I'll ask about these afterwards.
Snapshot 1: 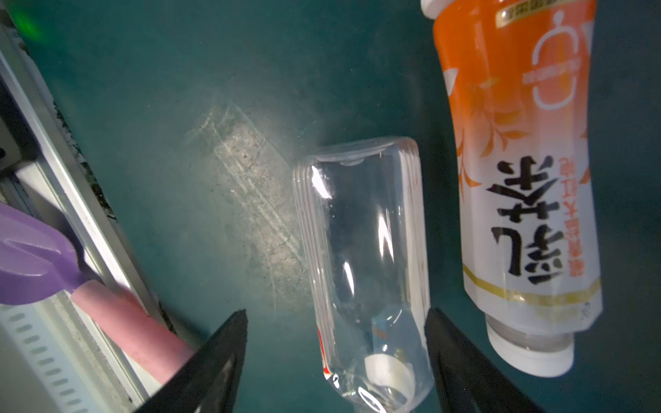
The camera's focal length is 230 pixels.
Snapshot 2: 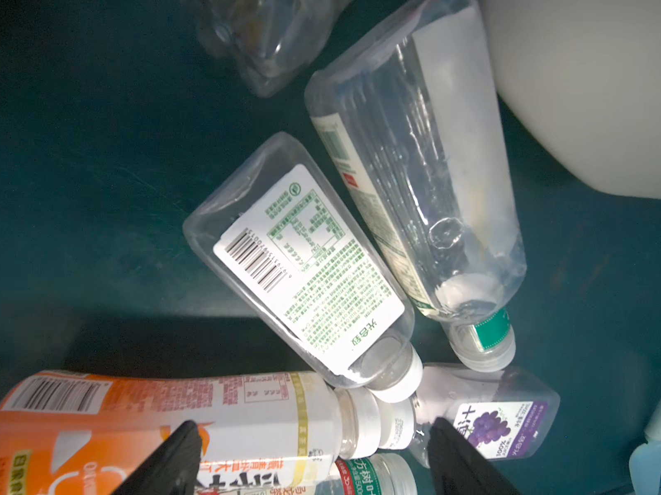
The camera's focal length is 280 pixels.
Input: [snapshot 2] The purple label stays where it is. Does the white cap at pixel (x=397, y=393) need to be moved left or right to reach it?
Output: Right
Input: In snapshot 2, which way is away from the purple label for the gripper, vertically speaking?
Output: Up
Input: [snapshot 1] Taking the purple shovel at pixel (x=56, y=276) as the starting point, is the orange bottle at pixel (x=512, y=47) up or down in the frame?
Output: Up
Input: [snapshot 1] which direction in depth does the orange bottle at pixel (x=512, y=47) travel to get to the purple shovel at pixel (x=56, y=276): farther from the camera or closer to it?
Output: Farther
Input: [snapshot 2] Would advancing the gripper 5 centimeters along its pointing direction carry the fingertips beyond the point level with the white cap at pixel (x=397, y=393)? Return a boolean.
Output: False
